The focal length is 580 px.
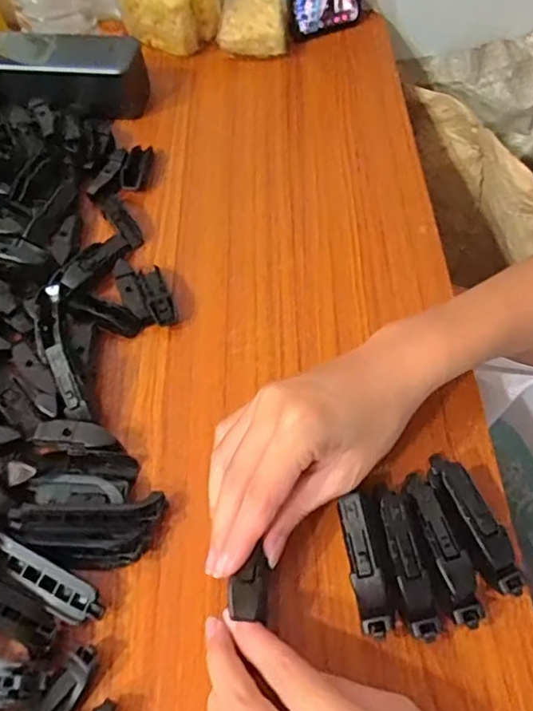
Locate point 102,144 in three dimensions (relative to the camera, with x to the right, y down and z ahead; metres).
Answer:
(-0.135, -0.177, 0.471)

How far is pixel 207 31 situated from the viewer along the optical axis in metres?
0.554

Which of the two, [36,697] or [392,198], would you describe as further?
[392,198]

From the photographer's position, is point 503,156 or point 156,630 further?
point 503,156

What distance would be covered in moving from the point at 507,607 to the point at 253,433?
15.2 cm

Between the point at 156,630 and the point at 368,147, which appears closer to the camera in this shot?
the point at 156,630

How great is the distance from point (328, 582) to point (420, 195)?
0.289 meters

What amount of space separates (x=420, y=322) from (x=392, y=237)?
0.432 ft

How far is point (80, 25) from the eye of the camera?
0.541 m

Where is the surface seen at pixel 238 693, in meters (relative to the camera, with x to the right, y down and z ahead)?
(-0.010, 0.134, 0.249)

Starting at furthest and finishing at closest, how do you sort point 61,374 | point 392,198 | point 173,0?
1. point 173,0
2. point 392,198
3. point 61,374

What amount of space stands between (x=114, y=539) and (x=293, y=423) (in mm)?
117

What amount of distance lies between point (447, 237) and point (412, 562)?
0.429 m

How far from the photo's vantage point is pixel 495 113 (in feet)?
2.019

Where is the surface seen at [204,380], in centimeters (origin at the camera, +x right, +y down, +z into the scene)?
(-3.8, 1.4, 37.0)

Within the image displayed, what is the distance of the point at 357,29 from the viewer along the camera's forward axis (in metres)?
0.552

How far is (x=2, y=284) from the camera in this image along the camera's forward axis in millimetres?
385

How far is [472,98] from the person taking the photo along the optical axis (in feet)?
2.016

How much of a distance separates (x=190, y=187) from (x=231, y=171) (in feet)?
0.134

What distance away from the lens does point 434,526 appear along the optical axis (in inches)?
11.71

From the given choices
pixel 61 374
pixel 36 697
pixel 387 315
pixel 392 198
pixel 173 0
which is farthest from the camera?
pixel 173 0

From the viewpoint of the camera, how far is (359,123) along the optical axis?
1.605ft

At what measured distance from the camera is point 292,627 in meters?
0.297
